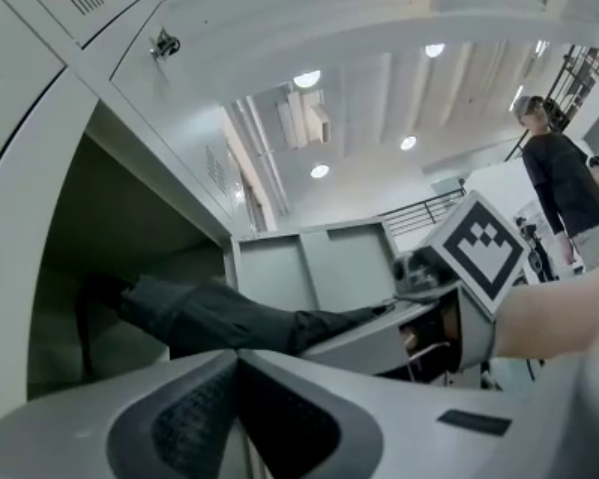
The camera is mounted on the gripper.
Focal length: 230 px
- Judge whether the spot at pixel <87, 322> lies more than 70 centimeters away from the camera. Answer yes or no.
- no
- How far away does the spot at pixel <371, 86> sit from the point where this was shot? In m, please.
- 3.998 meters or so.
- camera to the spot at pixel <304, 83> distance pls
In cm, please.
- Looks like 363.5 centimeters.
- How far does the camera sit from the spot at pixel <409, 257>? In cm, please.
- Roughly 19.3 centimeters from the viewpoint.
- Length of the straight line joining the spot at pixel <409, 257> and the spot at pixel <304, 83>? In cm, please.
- Roughly 442.6 centimeters in a straight line.
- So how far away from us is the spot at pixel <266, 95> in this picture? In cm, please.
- Close to 366.7 centimeters.
